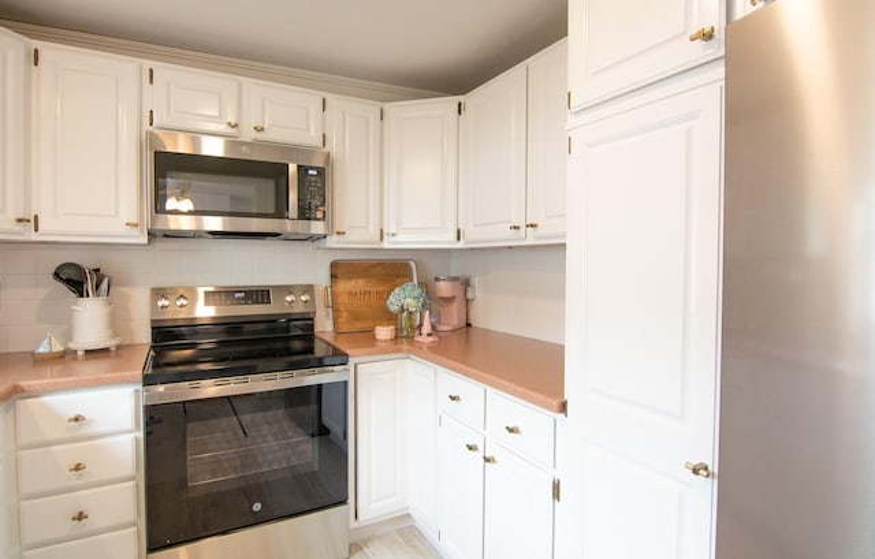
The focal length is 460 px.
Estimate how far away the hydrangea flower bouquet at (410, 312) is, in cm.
246.1
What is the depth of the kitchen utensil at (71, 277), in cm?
203.9
